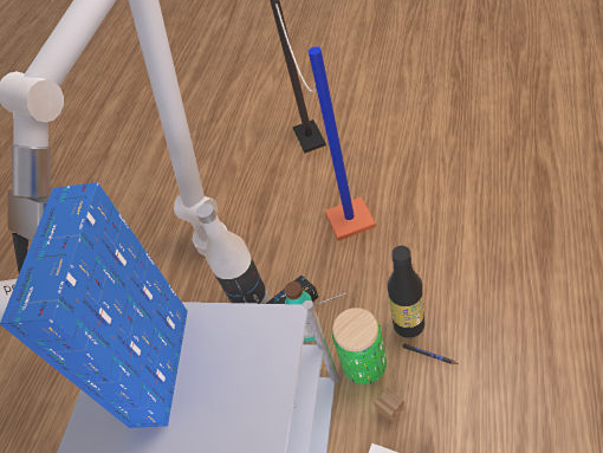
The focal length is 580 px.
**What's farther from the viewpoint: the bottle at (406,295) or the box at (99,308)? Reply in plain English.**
Of the bottle at (406,295) and the box at (99,308), the camera is farther from the bottle.

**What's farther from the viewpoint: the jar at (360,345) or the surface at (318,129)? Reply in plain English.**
Of the jar at (360,345) and the surface at (318,129), the camera is farther from the surface at (318,129).

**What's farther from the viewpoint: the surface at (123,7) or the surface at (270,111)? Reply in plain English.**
Of the surface at (123,7) and the surface at (270,111), the camera is farther from the surface at (123,7).

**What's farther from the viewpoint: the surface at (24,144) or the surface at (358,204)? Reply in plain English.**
Of the surface at (24,144) and the surface at (358,204), the camera is farther from the surface at (358,204).

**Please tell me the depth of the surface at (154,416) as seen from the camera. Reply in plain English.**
Seen from the camera, the surface at (154,416) lies at a depth of 29.3 inches.

